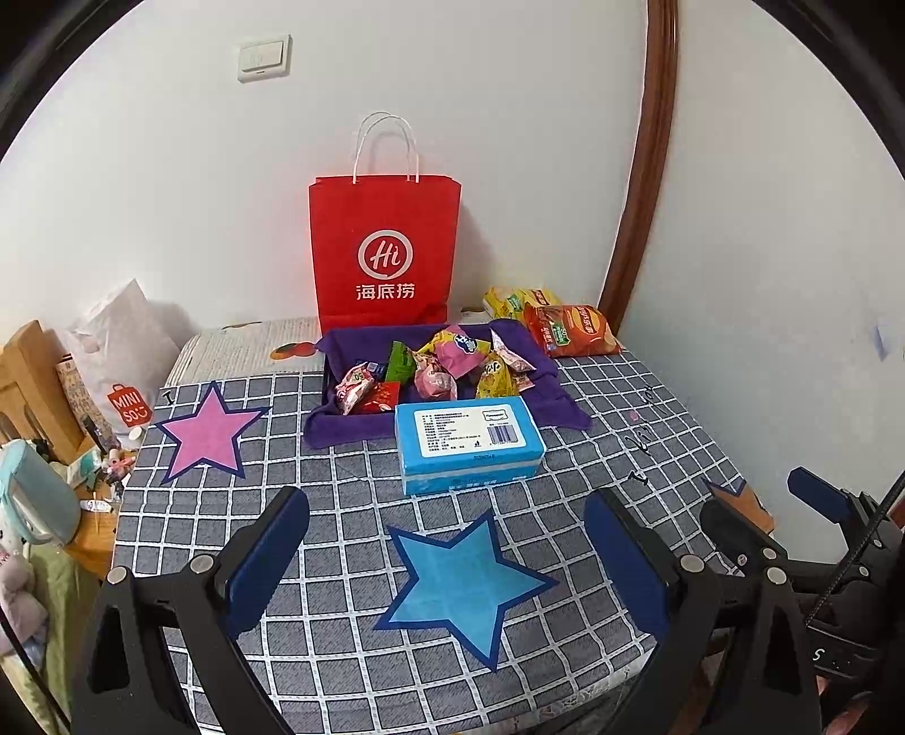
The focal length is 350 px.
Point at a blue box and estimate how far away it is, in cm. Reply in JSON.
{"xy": [453, 445], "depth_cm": 35.7}
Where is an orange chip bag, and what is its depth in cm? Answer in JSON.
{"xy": [564, 330], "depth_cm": 59.2}
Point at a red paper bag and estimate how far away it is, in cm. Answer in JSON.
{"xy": [382, 233], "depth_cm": 47.4}
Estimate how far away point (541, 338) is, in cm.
58.3
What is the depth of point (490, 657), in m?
0.24
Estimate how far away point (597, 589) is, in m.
0.29
